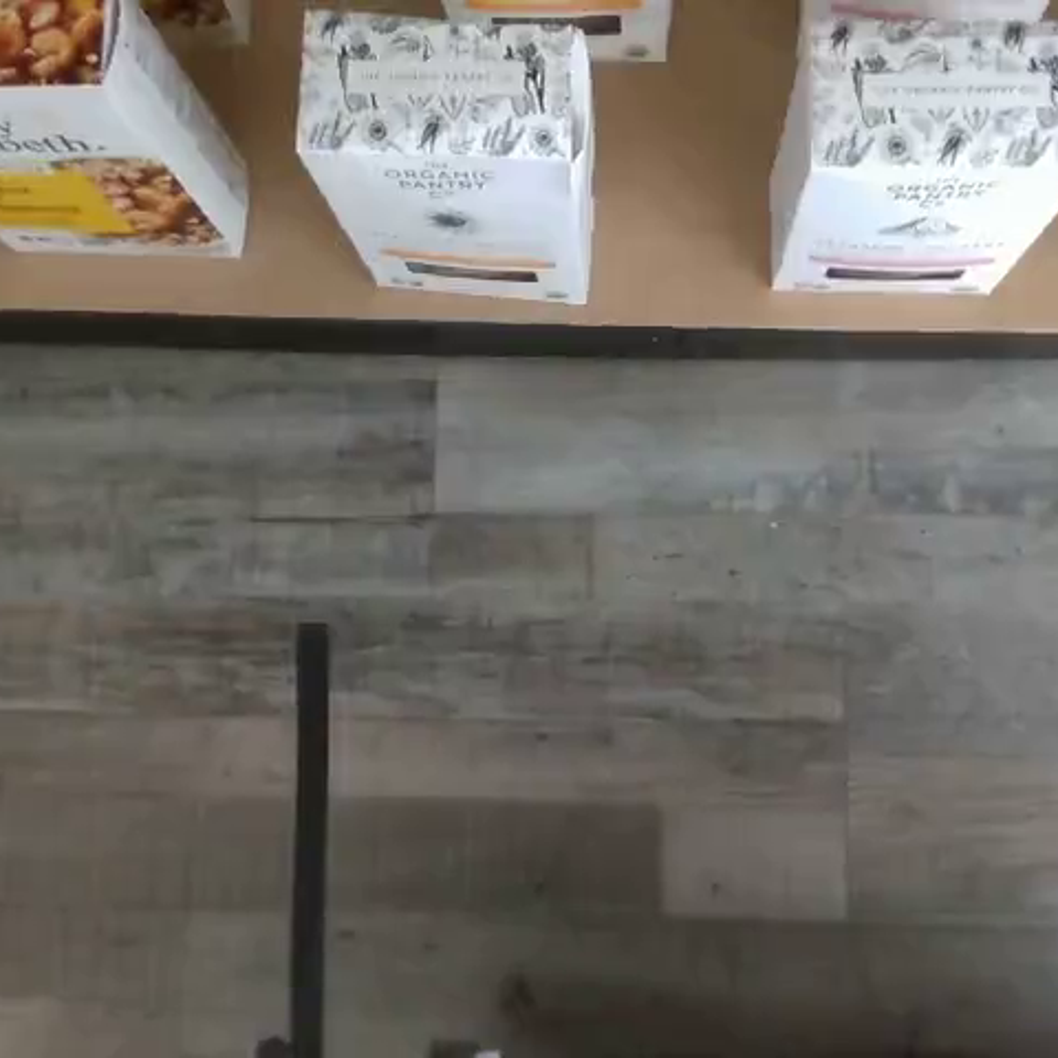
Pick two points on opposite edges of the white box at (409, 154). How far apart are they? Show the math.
Real size ≈ 12.6 cm
Opposite edges: (299, 147), (591, 166)
Apparent size = √((591 − 299)² + (166 − 147)²) = 293 px
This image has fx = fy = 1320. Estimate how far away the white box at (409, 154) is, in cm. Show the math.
Depth = focal length × real size / apparent size = 1320 × 12.6 / 293 = 56.8 cm
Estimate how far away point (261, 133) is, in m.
0.76
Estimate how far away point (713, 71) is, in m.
0.76
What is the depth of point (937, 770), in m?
0.77
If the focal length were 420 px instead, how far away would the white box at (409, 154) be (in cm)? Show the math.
Depth = focal length × real size / apparent size = 420 × 12.6 / 293 = 18.1 cm
